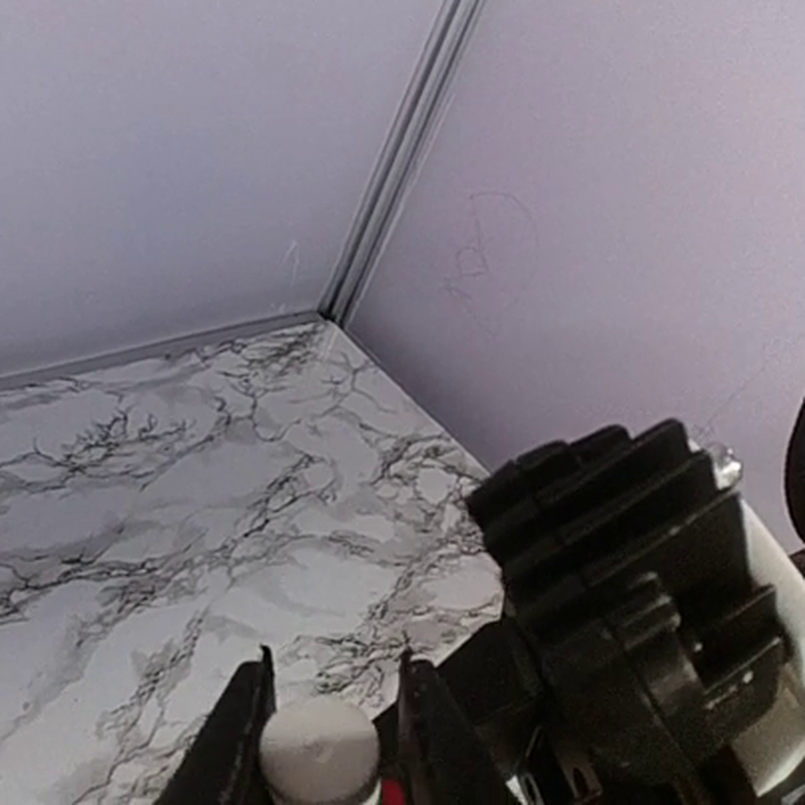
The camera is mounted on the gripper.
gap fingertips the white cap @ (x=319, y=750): 1.4 centimetres
